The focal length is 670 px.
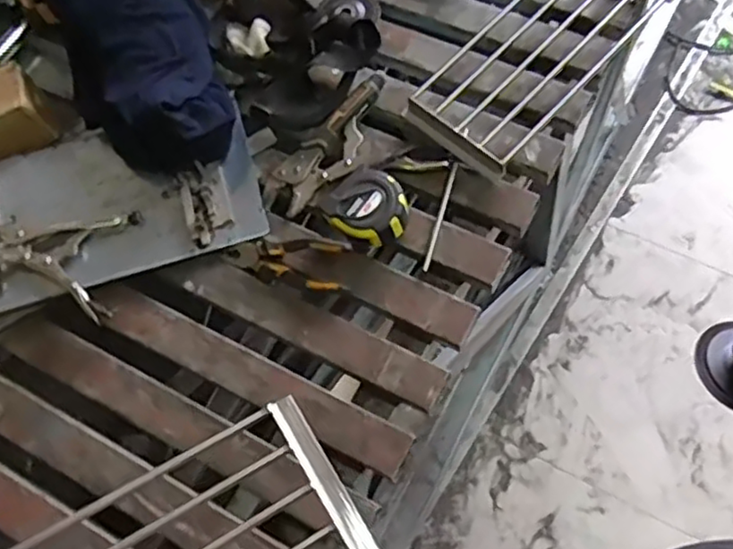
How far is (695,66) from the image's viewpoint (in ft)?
5.663

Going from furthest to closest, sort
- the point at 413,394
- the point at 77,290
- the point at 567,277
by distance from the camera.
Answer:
the point at 567,277 > the point at 77,290 > the point at 413,394

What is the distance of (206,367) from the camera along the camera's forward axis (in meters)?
0.749

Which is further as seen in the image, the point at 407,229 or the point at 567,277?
the point at 567,277

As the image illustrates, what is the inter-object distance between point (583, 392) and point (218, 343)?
1002mm

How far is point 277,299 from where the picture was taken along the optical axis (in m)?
0.769

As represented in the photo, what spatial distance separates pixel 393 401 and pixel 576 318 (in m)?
0.948

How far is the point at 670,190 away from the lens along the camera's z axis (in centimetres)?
160.6

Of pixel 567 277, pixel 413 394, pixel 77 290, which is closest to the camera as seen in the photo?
pixel 413 394

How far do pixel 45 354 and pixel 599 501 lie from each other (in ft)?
3.607

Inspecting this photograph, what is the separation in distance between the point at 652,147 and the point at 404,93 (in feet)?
3.501

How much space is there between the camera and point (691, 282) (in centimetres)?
151.5

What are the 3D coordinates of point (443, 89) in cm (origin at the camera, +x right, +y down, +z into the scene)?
(9.9, -23.5, 85.2)

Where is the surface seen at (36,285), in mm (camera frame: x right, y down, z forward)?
(-365, 13, 792)

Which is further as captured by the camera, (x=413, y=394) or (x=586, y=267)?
(x=586, y=267)

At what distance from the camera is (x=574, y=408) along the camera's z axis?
1.479 m

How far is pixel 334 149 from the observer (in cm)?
81.0

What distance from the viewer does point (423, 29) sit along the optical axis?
0.874 m

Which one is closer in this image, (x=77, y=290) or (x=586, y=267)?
(x=77, y=290)

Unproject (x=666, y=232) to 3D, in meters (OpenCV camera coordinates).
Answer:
(0.734, -0.103, 1.574)

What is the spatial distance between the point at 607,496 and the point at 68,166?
1176 mm

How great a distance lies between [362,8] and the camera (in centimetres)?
88.7

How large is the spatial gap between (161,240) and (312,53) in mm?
281
